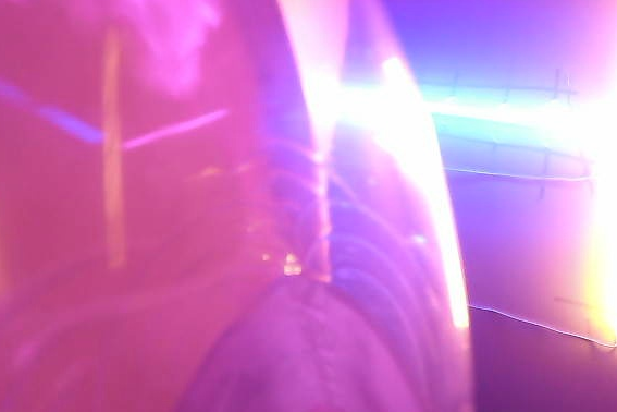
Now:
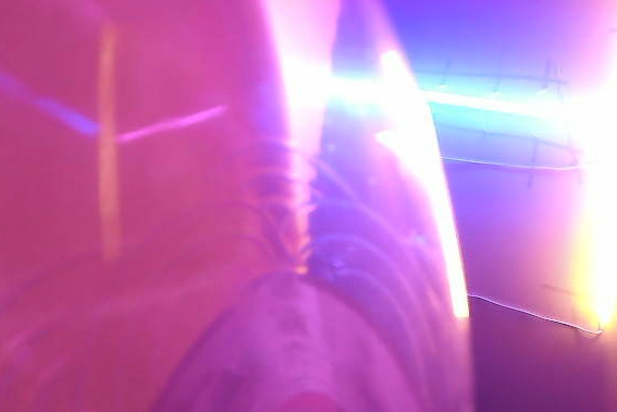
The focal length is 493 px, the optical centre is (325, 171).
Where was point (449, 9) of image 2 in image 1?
[456, 21]
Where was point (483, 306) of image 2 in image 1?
[497, 320]
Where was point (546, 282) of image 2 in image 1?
[561, 295]
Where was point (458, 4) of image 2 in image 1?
[465, 17]
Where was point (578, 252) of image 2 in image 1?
[592, 263]
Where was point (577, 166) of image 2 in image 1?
[588, 176]
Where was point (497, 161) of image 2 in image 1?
[508, 173]
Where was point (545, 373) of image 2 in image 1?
[562, 387]
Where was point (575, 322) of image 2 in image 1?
[590, 335]
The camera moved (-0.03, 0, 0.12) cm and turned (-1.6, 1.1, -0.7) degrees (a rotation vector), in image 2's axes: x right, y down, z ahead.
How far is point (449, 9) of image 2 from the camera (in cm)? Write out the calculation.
Same point in image 1: (456, 21)
Lens distortion: small
With the camera's turn undone = (456, 21) rotated by (1.6, -1.1, 0.7) degrees = (449, 8)
Shift in y = 8 - 9 = -1 px, too small to triangulate
Depth by eye ~ 166.6 cm
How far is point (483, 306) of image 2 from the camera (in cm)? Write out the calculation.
Same point in image 1: (497, 320)
Lens distortion: small
With the camera's turn undone = (497, 320) rotated by (1.6, -1.1, 0.7) degrees = (483, 306)
Shift in x = 483 - 483 = 0 px, too small to triangulate
Depth by eye ~ 159.8 cm
